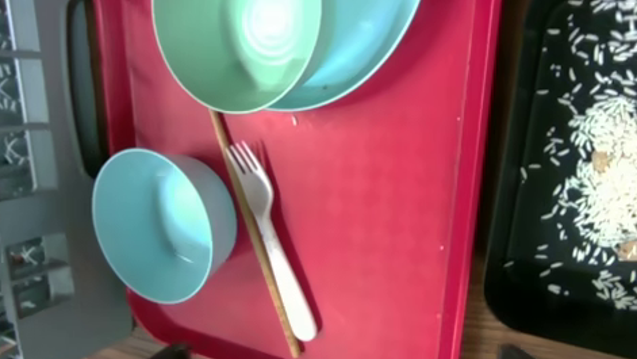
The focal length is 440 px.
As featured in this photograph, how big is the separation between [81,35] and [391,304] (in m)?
0.317

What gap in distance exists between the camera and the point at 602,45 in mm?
222

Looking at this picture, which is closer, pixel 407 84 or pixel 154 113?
pixel 407 84

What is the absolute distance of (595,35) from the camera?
22.2 cm

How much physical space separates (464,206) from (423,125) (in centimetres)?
5.6

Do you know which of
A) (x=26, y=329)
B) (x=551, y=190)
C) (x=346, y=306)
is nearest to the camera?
(x=551, y=190)

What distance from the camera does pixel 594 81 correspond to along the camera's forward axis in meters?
0.226

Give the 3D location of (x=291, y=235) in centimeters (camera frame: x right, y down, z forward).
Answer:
(-2.0, 4.2, 33.1)

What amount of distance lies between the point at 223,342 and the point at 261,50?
246mm

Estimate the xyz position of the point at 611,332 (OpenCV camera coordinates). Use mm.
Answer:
(164, 85, 231)

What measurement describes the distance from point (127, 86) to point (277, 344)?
24.6cm

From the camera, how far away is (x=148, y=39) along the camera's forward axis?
14.07 inches

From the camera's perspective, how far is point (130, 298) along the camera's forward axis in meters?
0.409

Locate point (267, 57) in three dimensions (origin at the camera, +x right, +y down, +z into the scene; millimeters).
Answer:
(-35, -83, 309)

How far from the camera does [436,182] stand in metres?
0.275

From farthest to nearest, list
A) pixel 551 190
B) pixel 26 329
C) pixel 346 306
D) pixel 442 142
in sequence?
pixel 26 329, pixel 346 306, pixel 442 142, pixel 551 190

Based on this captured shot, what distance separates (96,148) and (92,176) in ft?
0.081

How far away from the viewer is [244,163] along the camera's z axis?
1.078ft

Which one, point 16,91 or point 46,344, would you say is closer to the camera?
point 16,91

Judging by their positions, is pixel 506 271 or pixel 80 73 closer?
pixel 506 271

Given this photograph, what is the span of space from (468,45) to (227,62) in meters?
0.162

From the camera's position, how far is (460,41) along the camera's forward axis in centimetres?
25.3

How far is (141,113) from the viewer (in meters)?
0.376
